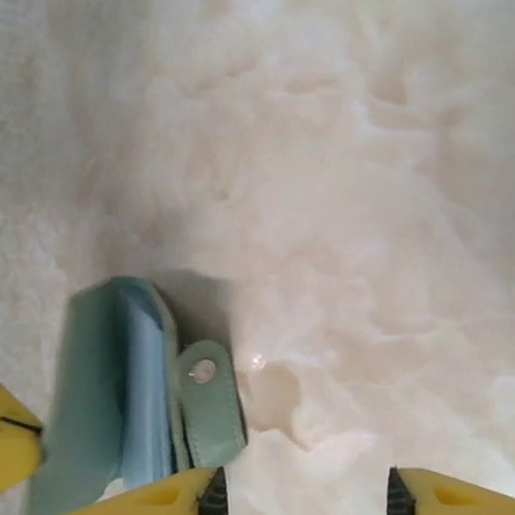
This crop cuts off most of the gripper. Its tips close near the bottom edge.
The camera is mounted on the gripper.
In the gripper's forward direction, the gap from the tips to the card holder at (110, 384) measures 121 mm.
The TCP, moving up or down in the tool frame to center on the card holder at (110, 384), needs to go 65 mm down.
